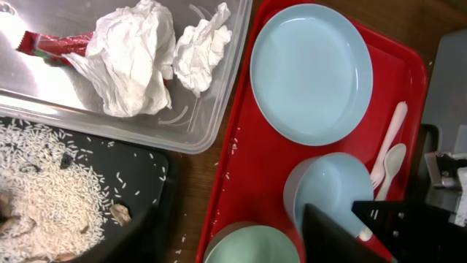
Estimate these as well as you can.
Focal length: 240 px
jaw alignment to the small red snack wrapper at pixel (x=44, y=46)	left by 7 inches; up by 2 inches
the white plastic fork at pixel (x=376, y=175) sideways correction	right by 8 inches
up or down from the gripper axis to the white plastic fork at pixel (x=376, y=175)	down
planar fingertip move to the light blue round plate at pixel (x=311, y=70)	right by 4 inches; up by 0 inches
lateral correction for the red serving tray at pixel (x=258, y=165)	right
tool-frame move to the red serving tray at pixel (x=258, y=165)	right by 1 inch; down by 4 inches; forward by 7 inches
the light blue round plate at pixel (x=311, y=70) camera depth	13 inches
